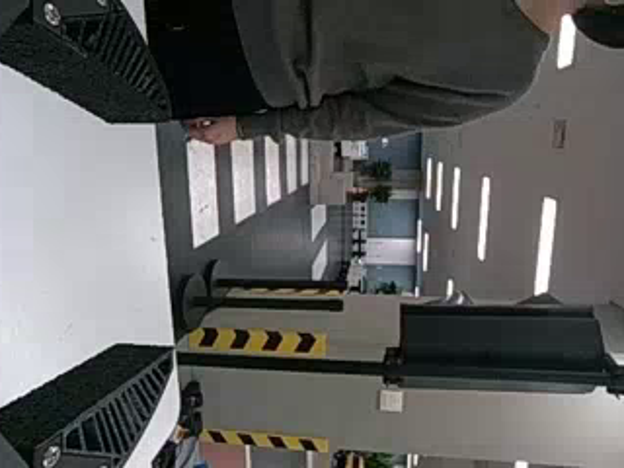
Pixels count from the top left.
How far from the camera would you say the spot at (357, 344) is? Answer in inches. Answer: 94 inches
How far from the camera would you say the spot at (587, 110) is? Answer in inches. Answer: 126 inches
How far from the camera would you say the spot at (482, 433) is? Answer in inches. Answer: 92 inches
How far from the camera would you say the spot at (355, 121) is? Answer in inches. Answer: 38 inches
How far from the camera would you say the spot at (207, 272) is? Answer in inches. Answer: 108 inches
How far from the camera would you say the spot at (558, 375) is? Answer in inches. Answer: 56 inches
